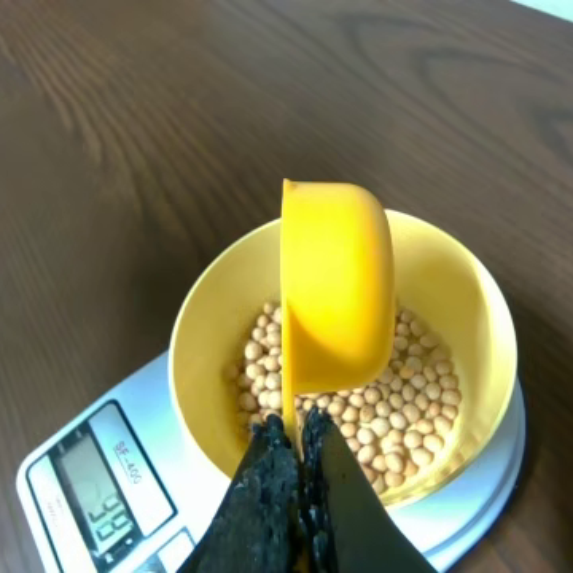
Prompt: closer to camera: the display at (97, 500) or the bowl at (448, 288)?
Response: bowl

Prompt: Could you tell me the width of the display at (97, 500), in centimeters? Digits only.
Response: 2.1

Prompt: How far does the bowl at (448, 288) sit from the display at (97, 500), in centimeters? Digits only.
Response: 17.6

